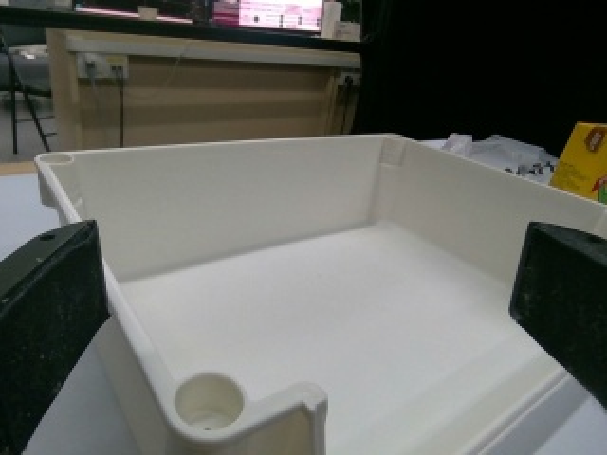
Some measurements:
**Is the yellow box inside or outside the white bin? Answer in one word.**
Outside

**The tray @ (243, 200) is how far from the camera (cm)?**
about 29 centimeters

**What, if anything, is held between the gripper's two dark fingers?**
The gripper's fingers are open and not gripping anything.

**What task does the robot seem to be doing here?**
The gripper seems to be hovering with open fingers over an empty white bin, perhaps about to pick it up or place something in it.

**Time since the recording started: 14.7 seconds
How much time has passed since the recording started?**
14.7 seconds have passed since the recording started.

